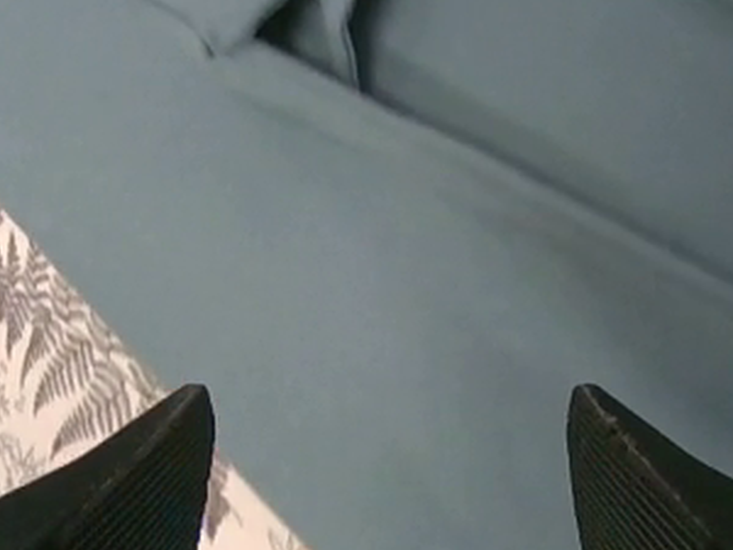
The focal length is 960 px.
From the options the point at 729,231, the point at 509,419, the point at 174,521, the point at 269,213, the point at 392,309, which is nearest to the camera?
the point at 174,521

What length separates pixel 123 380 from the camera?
1.049 ft

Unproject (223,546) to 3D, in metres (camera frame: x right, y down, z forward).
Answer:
(-0.043, 0.082, 0.293)

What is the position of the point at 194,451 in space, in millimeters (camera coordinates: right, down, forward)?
(-24, 24, 133)

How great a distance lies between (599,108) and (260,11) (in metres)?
0.091

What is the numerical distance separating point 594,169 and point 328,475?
11.2 centimetres

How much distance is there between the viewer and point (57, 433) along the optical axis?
0.346m

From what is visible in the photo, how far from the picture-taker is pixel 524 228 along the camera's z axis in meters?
0.220

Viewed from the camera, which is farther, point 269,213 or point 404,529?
point 269,213

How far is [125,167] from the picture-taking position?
0.312 meters

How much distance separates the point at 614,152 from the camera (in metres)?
0.205

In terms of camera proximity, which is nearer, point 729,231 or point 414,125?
point 729,231

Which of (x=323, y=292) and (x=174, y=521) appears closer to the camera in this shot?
(x=174, y=521)

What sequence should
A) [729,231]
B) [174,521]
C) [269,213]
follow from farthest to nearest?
[269,213]
[729,231]
[174,521]

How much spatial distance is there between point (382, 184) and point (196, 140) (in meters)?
0.072

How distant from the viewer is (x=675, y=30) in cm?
19.5

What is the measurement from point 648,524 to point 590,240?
0.118 metres

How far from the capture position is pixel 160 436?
11.8 cm

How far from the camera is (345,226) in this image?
253 millimetres

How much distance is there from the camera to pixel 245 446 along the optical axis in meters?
0.283

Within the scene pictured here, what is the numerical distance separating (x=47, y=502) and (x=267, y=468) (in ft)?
0.601

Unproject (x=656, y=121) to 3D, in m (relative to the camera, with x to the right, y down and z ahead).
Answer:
(0.061, -0.032, 0.199)

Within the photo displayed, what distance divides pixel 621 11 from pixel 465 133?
4.6 centimetres
